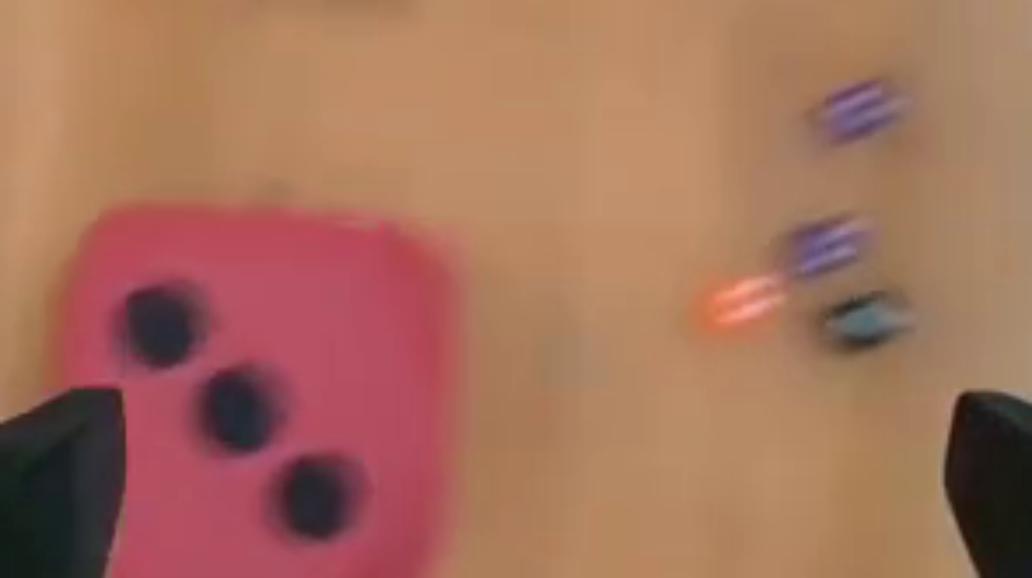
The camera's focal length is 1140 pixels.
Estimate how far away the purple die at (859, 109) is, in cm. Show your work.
Actual size ~ 2.4 cm
Opposite edges: (822, 129), (897, 91)
Size in pixels = sqrt((897 - 822)**2 + (129 - 91)**2) = 84 px
Distance = focal length * actual size / size in pixels = 1140 * 2.4 / 84 = 32.6 cm
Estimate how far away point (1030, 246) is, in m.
0.321
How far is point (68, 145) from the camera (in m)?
0.297
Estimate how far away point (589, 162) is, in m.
0.309
